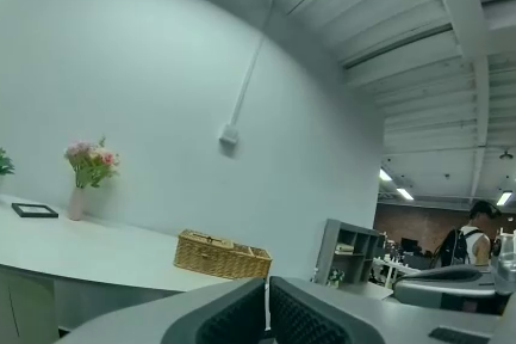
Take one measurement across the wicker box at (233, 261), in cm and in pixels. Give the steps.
True size ≈ 31.0 cm
Edges: (176, 247), (269, 270)
Size in the image = sqrt((269 - 176)^2 + (270 - 247)^2) = 96 px
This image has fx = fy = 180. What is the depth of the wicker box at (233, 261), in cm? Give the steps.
Distance from the camera = focal length * true size / size in the image = 180 * 31.0 / 96 = 58.1 cm
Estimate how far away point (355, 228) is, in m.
1.64
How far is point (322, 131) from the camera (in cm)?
150.9
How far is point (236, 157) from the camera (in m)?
1.06
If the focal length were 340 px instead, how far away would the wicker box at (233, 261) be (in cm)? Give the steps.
Distance from the camera = focal length * true size / size in the image = 340 * 31.0 / 96 = 109.8 cm
